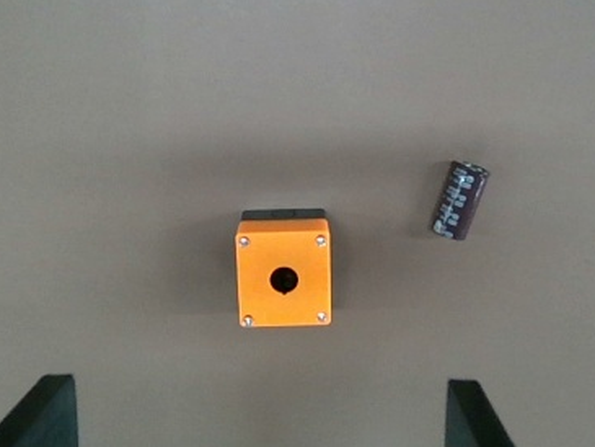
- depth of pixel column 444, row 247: 552 millimeters
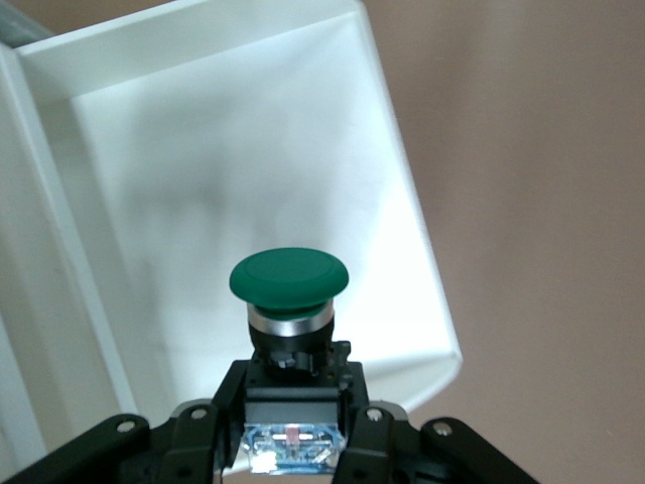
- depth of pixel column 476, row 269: 344 millimeters
